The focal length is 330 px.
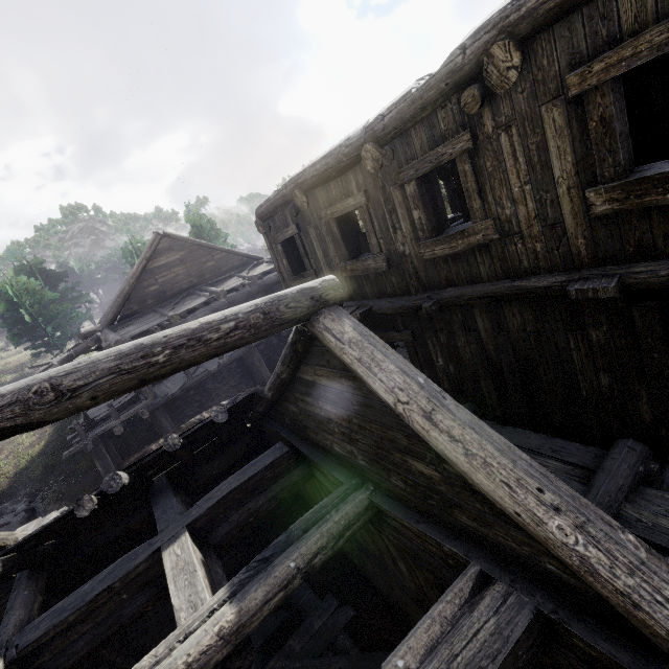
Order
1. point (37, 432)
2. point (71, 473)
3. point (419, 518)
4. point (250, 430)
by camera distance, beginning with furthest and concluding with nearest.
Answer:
point (37, 432)
point (71, 473)
point (250, 430)
point (419, 518)

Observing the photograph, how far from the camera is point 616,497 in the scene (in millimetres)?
3451

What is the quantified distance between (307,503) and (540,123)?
9.23m

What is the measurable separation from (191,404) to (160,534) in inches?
457

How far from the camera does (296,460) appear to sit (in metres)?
6.21

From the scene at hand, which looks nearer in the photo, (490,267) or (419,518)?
(419,518)

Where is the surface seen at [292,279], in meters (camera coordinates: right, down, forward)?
(-1.13, -1.46, 8.92)

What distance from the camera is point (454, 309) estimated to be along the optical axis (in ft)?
18.3

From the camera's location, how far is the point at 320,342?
4.23m

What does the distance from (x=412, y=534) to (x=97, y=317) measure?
82.8 metres

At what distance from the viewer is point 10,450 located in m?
20.0

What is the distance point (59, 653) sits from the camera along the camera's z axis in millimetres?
4414

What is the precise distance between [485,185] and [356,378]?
3026 millimetres

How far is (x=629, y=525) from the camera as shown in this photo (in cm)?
319

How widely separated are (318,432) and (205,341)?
2.78 metres

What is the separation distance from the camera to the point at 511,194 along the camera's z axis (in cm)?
417

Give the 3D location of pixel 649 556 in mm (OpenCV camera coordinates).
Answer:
(1978, 1394, 2100)

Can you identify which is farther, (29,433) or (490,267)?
(29,433)

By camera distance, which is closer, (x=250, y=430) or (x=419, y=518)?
(x=419, y=518)

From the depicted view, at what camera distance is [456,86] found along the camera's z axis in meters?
4.02

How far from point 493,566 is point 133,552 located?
506 centimetres

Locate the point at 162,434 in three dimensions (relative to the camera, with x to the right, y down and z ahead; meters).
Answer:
(-7.80, 4.53, 15.18)

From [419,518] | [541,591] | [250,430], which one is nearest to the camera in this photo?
[541,591]
